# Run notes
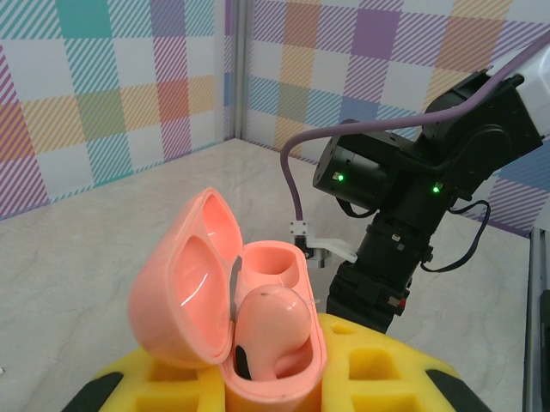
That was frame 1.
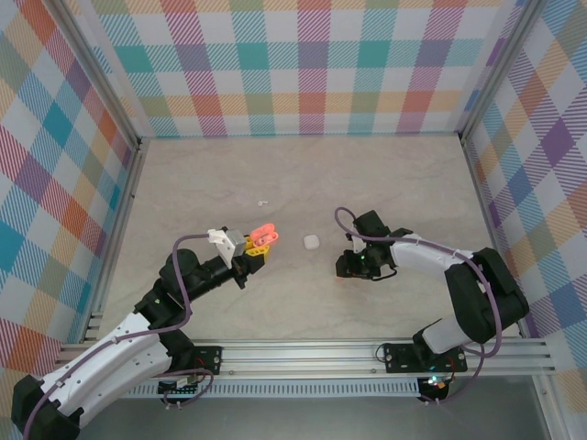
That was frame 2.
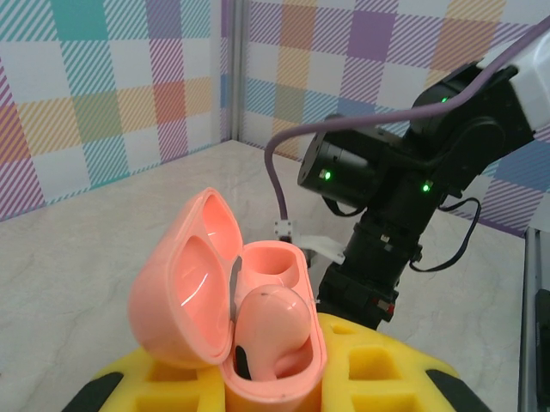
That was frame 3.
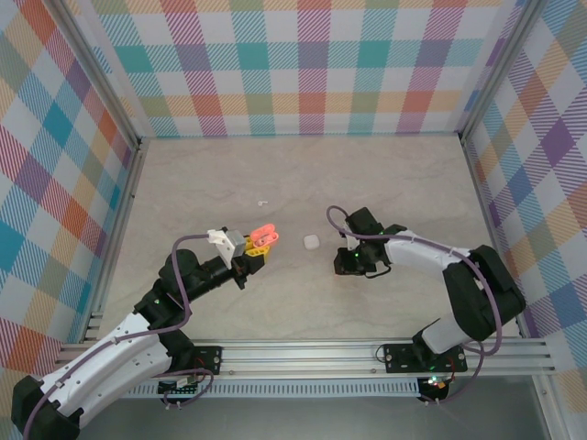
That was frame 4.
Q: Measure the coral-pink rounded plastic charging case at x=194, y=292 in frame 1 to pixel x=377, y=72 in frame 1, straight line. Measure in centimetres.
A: 75.4
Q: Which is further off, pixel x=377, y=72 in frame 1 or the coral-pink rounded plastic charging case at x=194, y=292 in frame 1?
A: pixel x=377, y=72 in frame 1
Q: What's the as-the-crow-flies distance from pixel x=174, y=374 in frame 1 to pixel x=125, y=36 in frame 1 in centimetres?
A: 71.1
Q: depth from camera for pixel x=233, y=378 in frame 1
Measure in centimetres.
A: 6.0
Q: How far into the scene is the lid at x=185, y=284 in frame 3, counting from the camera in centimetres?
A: 6.5
